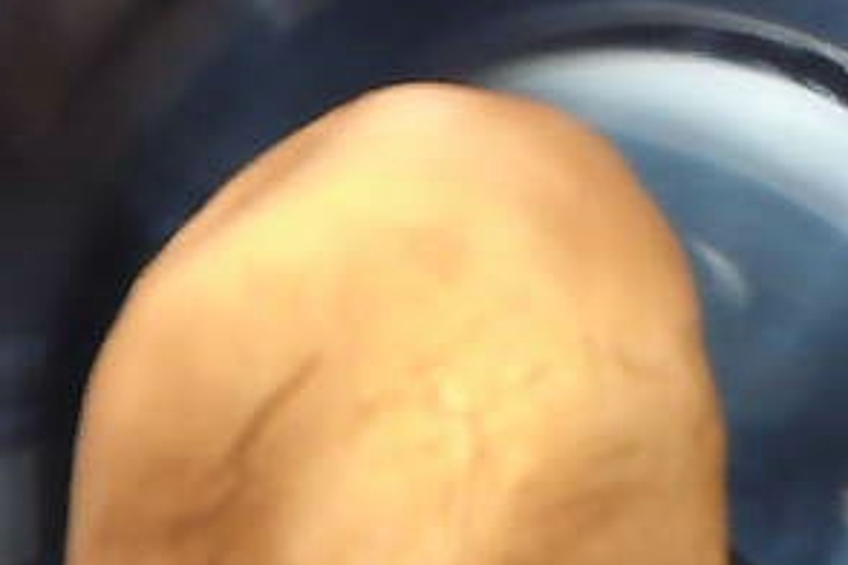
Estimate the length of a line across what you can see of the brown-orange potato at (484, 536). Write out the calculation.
Actual span ≈ 4.9 cm
Endpoints: (67, 536), (725, 536)
Apparent span = 725 - 67 = 658 px
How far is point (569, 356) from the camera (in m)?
0.088
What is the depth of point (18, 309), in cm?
17.1
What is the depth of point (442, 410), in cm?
8.6
